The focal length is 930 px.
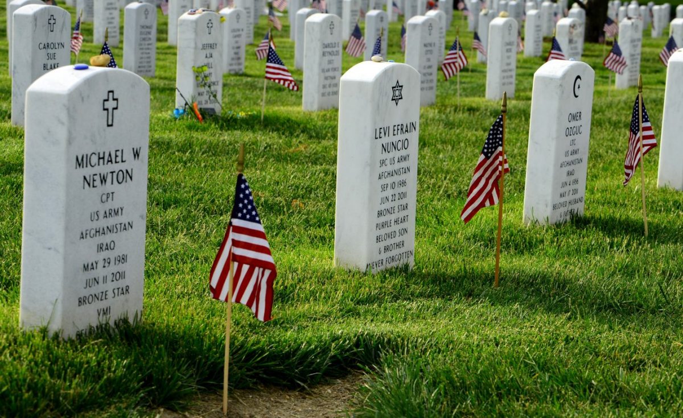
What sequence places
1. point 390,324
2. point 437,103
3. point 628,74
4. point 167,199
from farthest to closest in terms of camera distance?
point 628,74 → point 437,103 → point 167,199 → point 390,324

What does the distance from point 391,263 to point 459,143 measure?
17.2 ft

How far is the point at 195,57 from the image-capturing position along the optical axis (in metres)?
12.1

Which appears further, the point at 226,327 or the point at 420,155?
the point at 420,155

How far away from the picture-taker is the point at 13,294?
5473 millimetres

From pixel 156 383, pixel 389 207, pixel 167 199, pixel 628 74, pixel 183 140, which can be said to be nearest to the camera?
pixel 156 383

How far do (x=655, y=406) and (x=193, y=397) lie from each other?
230cm

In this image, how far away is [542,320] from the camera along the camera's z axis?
5.81m

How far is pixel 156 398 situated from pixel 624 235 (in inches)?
188

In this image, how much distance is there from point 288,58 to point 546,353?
56.4 feet

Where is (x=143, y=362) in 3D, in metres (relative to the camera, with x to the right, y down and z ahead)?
(-0.97, 0.75, 4.55)

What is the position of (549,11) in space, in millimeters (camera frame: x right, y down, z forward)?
(7143, -6801, 31969)

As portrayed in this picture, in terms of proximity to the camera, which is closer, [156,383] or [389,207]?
[156,383]

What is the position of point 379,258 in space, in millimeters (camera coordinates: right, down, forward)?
(272, 355, 6684)

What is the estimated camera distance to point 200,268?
21.0 feet

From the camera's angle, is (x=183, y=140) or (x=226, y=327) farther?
(x=183, y=140)

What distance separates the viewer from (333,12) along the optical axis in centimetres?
2723

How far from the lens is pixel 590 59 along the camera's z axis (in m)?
25.0

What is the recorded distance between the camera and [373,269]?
6.68 meters

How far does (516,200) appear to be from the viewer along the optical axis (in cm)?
937

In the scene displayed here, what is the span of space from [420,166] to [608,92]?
9.50m

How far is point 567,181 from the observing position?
8453 millimetres

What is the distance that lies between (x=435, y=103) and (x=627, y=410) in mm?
11413
